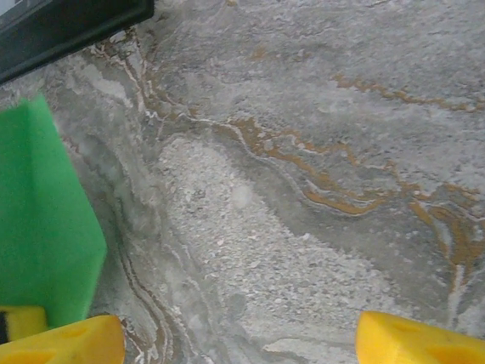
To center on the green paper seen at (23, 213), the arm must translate left.
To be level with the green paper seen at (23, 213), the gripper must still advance 0.100 m.
